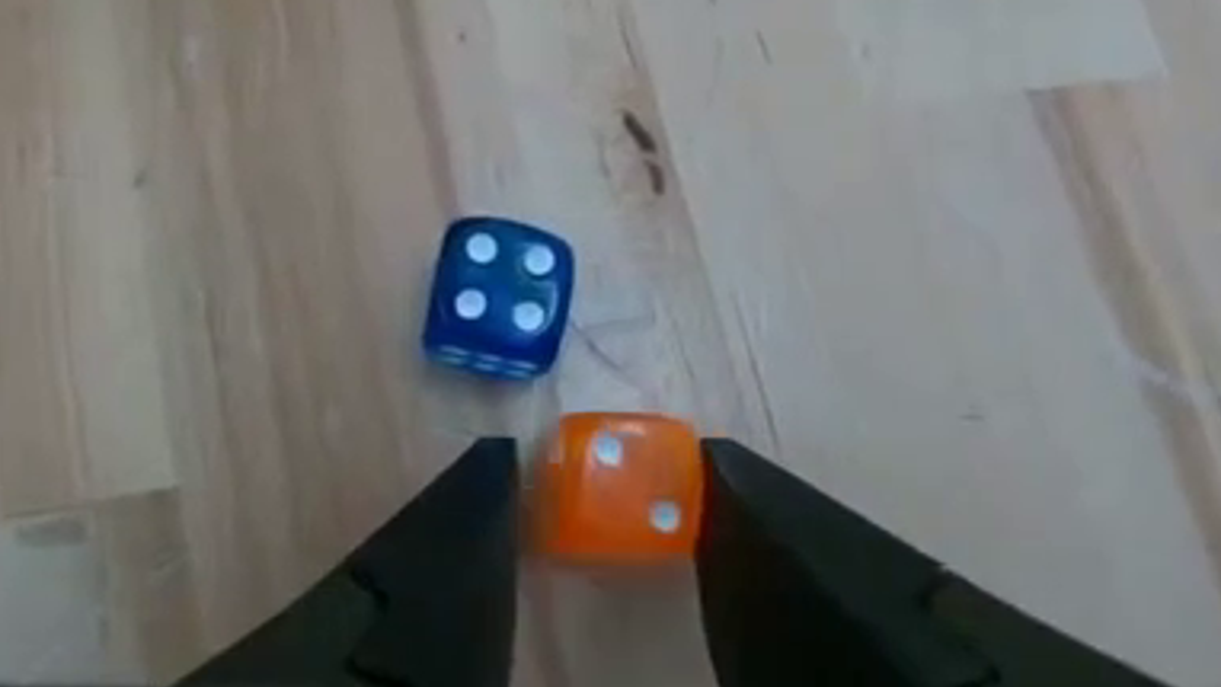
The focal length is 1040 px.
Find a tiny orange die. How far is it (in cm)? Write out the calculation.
Position in the image: (621, 490)
Endpoints: (615, 413), (615, 567)
Span in pixels = 567 − 413 = 154 px
True span ≈ 1.5 cm
Distance from the camera = focal length × true span ÷ span in pixels = 1040 × 1.5 ÷ 154 = 10.1 cm
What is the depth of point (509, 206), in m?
0.120
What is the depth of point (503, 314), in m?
0.105
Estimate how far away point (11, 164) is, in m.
0.114
